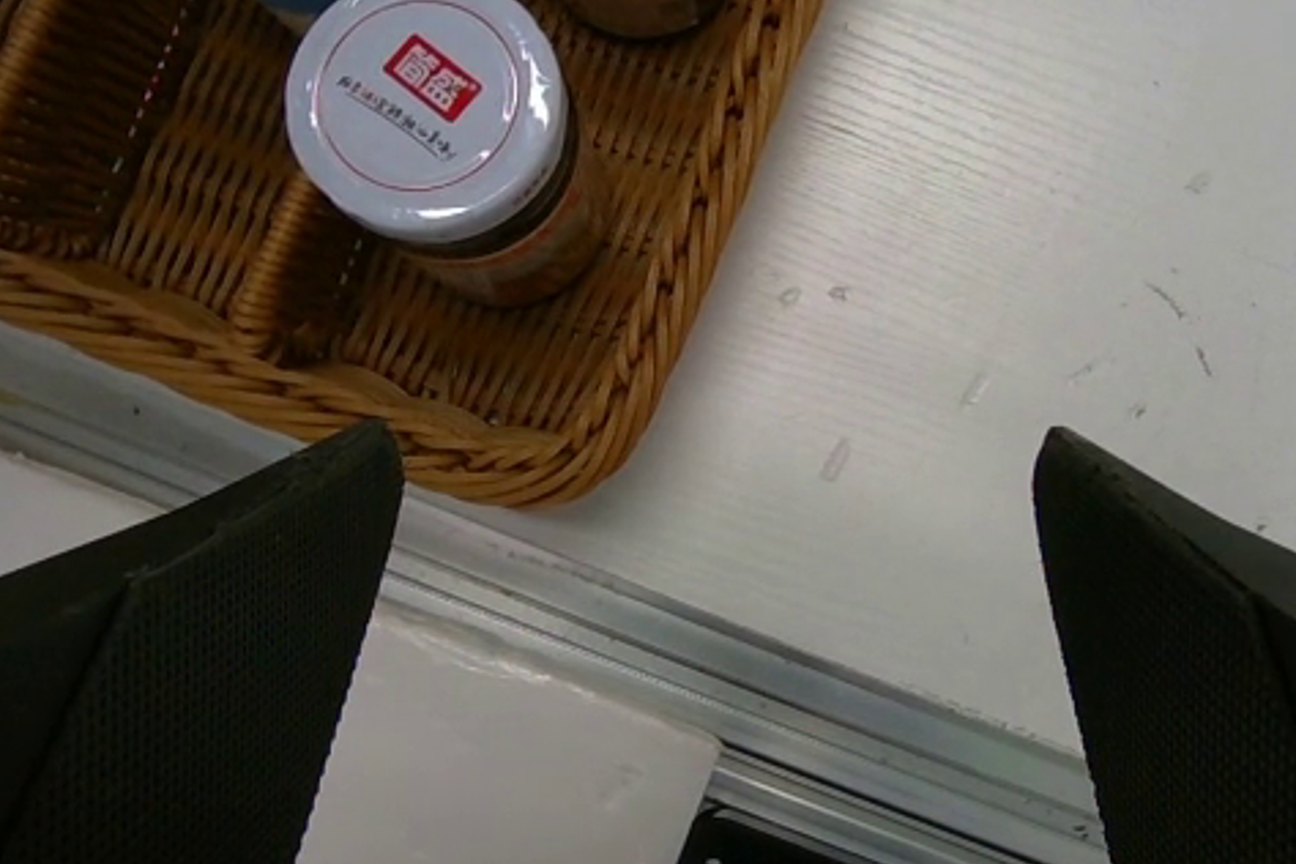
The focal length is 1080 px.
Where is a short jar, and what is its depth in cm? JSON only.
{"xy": [425, 97], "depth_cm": 23.6}
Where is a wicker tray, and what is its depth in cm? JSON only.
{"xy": [91, 181], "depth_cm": 31.9}
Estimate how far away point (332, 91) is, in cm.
23.5
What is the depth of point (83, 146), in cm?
31.2
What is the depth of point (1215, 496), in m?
0.329
